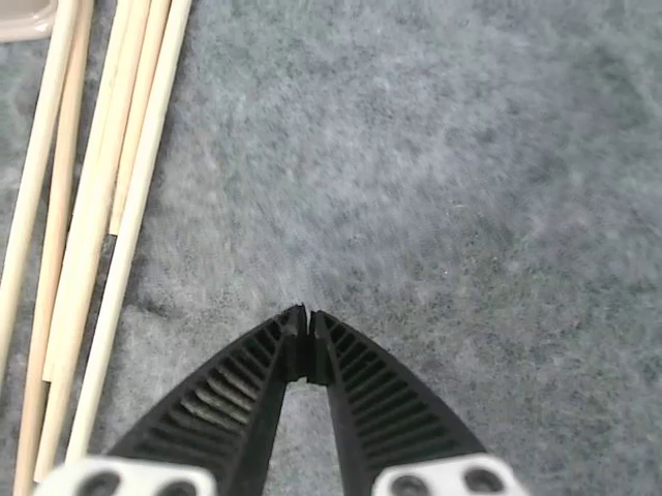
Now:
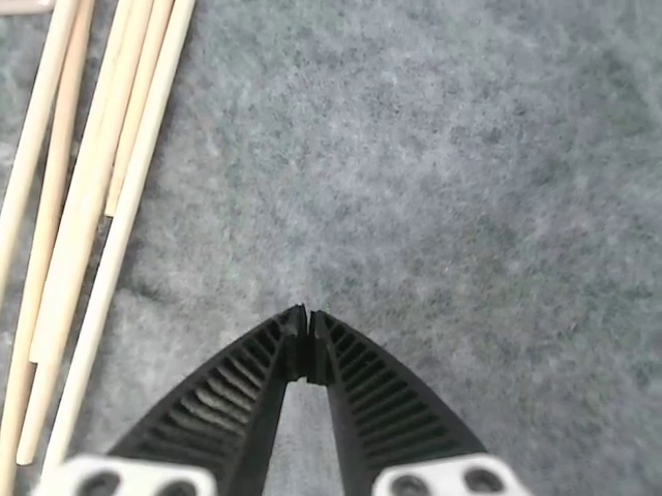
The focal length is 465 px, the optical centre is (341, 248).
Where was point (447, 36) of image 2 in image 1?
[436, 40]
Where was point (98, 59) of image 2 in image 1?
[96, 80]
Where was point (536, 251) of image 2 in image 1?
[535, 250]
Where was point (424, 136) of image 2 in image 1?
[419, 140]
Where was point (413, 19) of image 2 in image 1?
[401, 24]
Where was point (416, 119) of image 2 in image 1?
[410, 123]
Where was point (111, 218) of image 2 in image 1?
[115, 236]
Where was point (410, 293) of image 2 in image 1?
[411, 298]
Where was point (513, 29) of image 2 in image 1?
[502, 29]
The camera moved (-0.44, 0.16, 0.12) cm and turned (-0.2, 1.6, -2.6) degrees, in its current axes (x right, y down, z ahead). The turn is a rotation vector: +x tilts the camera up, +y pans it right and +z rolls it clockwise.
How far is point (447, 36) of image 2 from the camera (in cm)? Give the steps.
Match in image 1: (436, 40)
Lens distortion: small
Without the rotation = (436, 40) rotated by (0.2, -1.6, 2.6) degrees = (432, 43)
Disparity in x = 432 - 447 = -15 px
Pixels from centre = 432 - 341 = 91 px
Depth = (focal length * move right - pixels from centre * move ahead) / disparity = (465 * (-0.44) - 91 * 0.12) / (-15) = (-204.6 - 10.92) / (-15) = -215.52 / (-15) = 14.4 cm
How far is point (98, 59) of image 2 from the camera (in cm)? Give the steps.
Match in image 1: (96, 80)
Lens distortion: small
Without the rotation = (96, 80) rotated by (0.2, -1.6, 2.6) degrees = (87, 64)
Disparity in x = 87 - 98 = -11 px
Pixels from centre = 87 - 341 = -254 px
Depth = (focal length * move right - pixels from centre * move ahead) / disparity = (465 * (-0.44) - (-254) * 0.12) / (-11) = (-204.6 - (-30.48)) / (-11) = -174.12 / (-11) = 15.8 cm
